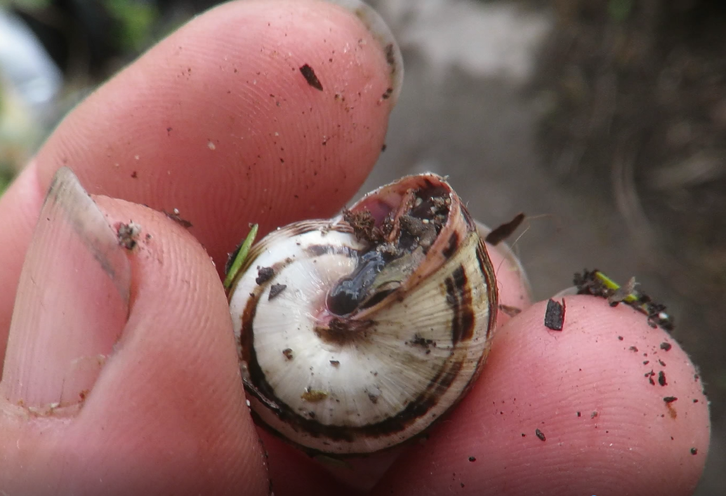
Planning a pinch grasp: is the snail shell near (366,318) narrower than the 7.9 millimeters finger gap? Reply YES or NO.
NO
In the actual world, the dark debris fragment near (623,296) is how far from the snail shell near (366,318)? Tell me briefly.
Roughly 22 millimeters in a straight line.
